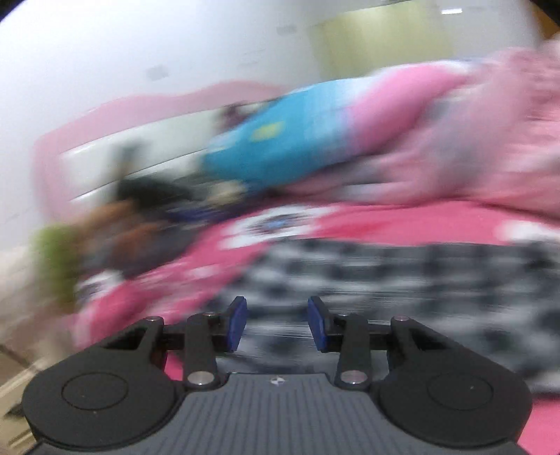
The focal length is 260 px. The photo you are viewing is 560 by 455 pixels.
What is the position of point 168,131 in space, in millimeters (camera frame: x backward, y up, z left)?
(-1021, 479, 485)

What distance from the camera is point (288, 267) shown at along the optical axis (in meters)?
0.396

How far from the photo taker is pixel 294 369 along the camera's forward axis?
0.208 m

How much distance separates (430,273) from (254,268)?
258mm

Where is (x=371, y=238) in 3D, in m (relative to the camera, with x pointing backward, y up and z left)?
(-0.454, 0.001, -0.170)

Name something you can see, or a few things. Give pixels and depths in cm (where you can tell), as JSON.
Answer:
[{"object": "pink flowered bedsheet", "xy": [438, 221], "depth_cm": 43.0}, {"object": "black-and-white plaid garment", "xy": [403, 277], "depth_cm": 30.5}, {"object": "green cuff", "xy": [53, 259]}]

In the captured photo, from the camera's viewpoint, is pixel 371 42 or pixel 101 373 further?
pixel 371 42

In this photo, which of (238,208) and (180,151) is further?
(180,151)

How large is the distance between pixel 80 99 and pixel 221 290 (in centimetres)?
109.4

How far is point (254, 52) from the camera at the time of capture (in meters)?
1.370

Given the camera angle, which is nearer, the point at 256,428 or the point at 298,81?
the point at 256,428

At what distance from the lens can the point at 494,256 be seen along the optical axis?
25.3 centimetres

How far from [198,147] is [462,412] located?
123.8 centimetres

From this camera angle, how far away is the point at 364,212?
1.823ft

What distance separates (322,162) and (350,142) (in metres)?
0.089

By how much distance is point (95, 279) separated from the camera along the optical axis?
552 mm

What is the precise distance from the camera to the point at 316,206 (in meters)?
0.670

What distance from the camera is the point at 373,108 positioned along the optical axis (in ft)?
1.723
